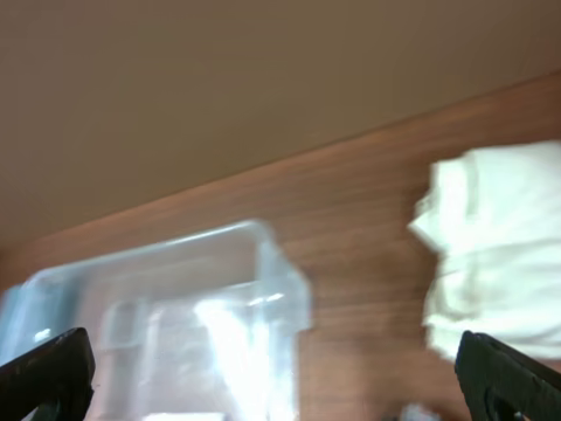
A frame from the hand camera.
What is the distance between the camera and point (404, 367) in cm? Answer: 37.9
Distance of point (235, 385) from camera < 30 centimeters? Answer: No
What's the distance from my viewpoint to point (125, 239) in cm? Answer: 67.5
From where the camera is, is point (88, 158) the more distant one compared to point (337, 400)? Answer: Yes
